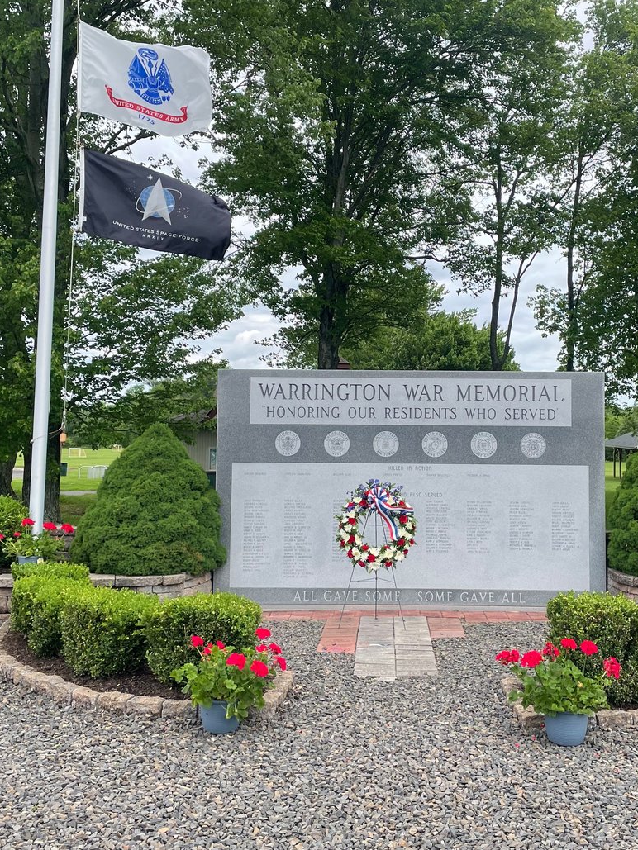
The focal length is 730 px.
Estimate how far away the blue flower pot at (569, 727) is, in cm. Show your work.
Endpoints: (545, 728), (587, 728)
Real size ≈ 26.9 cm
Apparent size = 587 − 545 = 42 px
Depth = focal length × real size ÷ apparent size = 730 × 26.9 ÷ 42 = 467.5 cm
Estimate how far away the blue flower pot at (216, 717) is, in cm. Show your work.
Endpoints: (200, 720), (240, 720)
Real size ≈ 26.3 cm
Apparent size = 240 − 200 = 40 px
Depth = focal length × real size ÷ apparent size = 730 × 26.3 ÷ 40 = 480.0 cm
